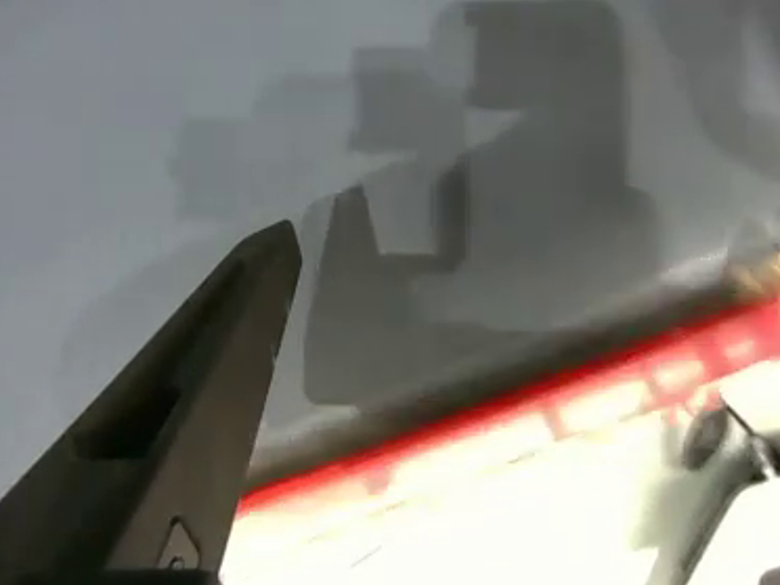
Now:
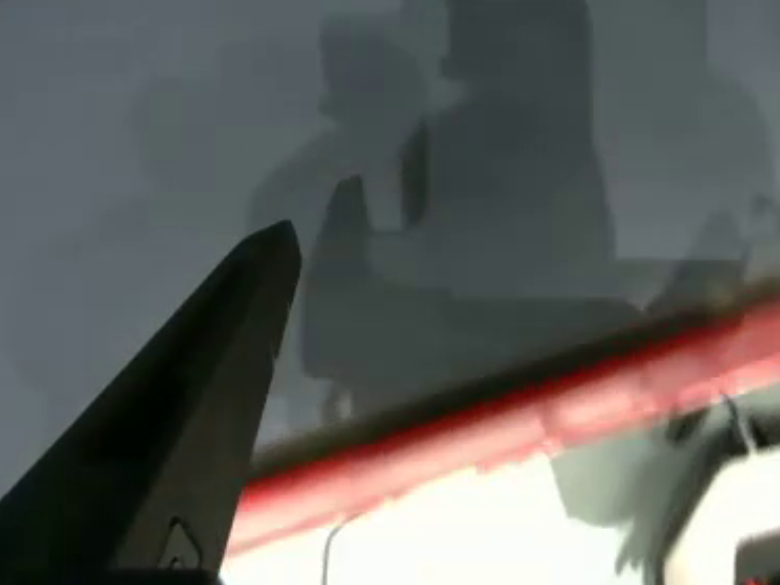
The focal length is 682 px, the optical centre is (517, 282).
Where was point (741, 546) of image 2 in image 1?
[765, 578]
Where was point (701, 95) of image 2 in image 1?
[583, 111]
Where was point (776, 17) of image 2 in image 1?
[659, 28]
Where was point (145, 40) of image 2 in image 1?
[39, 84]
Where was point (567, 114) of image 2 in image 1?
[447, 137]
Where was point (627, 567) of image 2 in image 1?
out of view
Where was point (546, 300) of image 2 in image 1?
[429, 329]
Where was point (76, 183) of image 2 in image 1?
out of view
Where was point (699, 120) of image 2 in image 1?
[581, 137]
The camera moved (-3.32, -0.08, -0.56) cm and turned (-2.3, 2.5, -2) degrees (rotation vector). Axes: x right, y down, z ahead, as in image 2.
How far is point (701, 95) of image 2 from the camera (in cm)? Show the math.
In image 1: (583, 111)
Lens distortion: small
Corrected for the turn = (583, 111) rotated by (2.3, -2.5, 2) degrees = (560, 84)
Parallax in x = 560 - 701 = -141 px
Pixels from centre = 560 - 517 = 43 px
Depth = (focal length · move right - pixels from centre · move ahead) / parallax = (682 · (-3.32) - 43 · (-0.56)) / (-141) = (-2264.24 - (-24.08)) / (-141) = -2240.16 / (-141) = 15.9 cm
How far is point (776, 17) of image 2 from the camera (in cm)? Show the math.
In image 1: (659, 28)
Lens distortion: small
Corrected for the turn = (659, 28) rotated by (2.3, -2.5, 2) degrees = (639, 3)
Parallax in x = 639 - 776 = -137 px
Pixels from centre = 639 - 517 = 122 px
Depth = (focal length · move right - pixels from centre · move ahead) / parallax = (682 · (-3.32) - 122 · (-0.56)) / (-137) = (-2264.24 - (-68.32)) / (-137) = -2195.92 / (-137) = 16.0 cm
